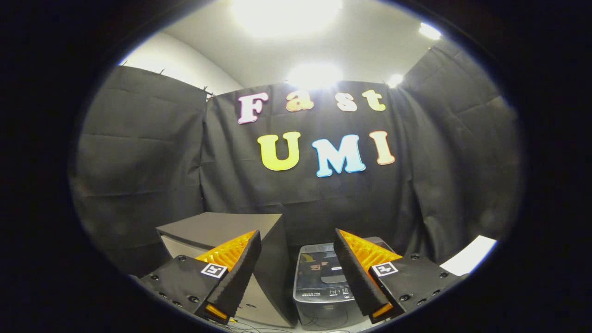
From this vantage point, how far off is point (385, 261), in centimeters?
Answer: Approximately 7.4 centimeters.
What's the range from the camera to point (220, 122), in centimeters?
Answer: 106.3 centimeters, roughly.
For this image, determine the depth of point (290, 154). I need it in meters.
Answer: 1.122 meters, roughly.
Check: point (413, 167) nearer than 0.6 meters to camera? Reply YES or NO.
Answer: NO.
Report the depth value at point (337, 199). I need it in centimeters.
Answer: 104.6 centimeters, roughly.
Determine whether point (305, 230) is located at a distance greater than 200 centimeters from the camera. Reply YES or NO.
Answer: NO.
